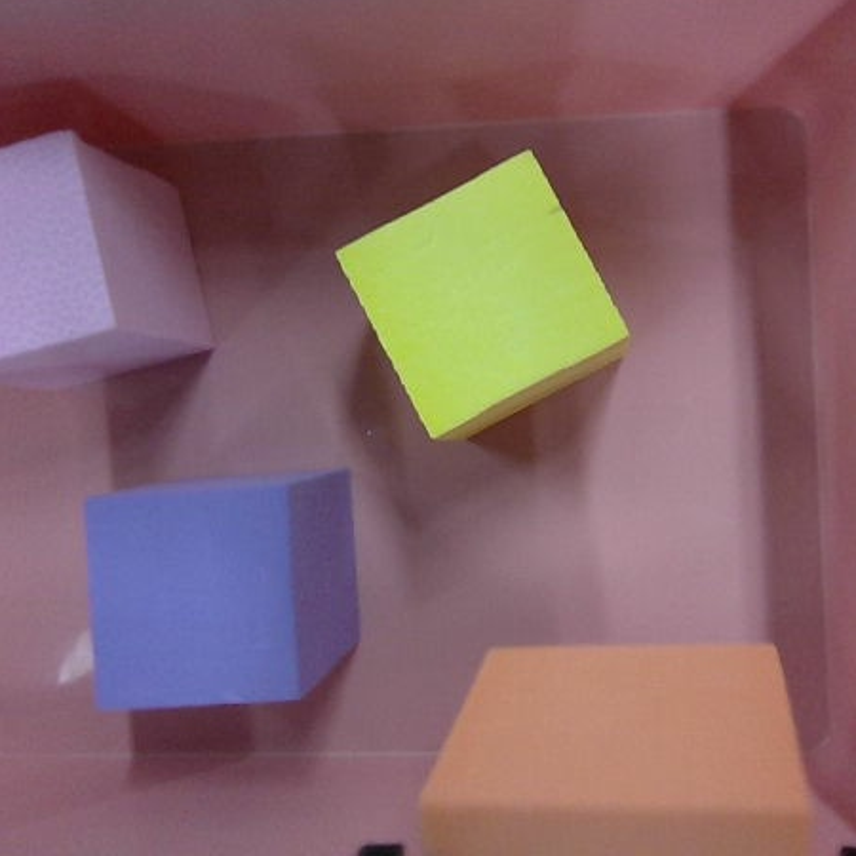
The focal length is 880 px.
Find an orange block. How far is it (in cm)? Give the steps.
Pixel: (584, 750)
Endpoints: (442, 750), (797, 750)
Span in pixels = 797 - 442 = 355 px
Actual span ~ 5.9 cm
Distance from the camera = focal length * actual span / span in pixels = 880 * 5.9 / 355 = 14.6 cm
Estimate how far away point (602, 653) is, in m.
0.18
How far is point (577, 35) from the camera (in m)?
0.24
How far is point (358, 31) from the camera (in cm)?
23.8
